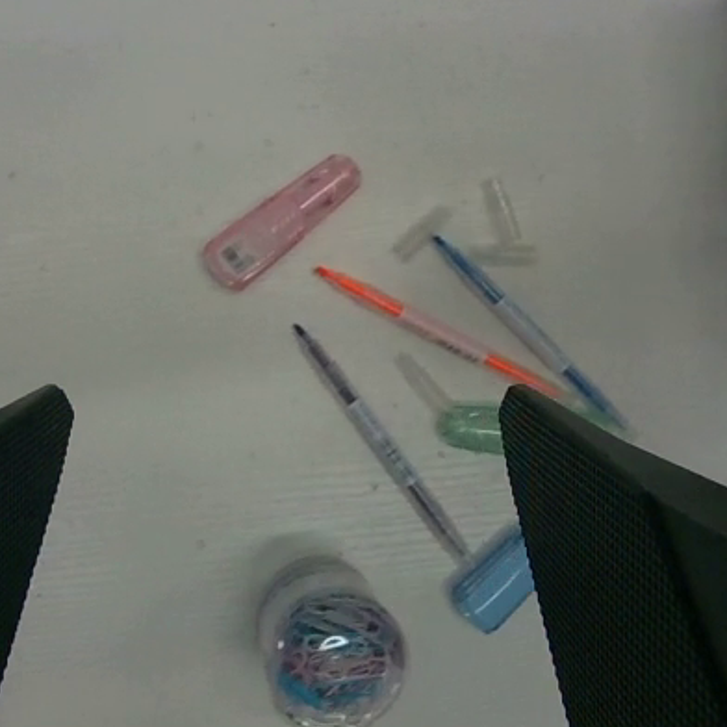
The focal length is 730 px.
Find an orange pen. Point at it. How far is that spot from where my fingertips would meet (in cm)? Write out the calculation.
Where the fingertips would meet: at (275, 435), depth ≈ 14.8 cm
Orange pen: at (421, 323), depth ≈ 34.7 cm
Ahead = object depth − fingertip depth = 34.7 − 14.8 = 19.9 cm
Right of the fingertips ≈ 5.9 cm
Down from the fingertips ≈ -2.0 cm
Straight-line distance = √(ahead² + right² + down²) = √(19.9² + 5.9² + (-2.0)²) = 20.9 cm
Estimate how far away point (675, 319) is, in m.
0.376
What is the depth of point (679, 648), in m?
0.079
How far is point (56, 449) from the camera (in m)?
0.145
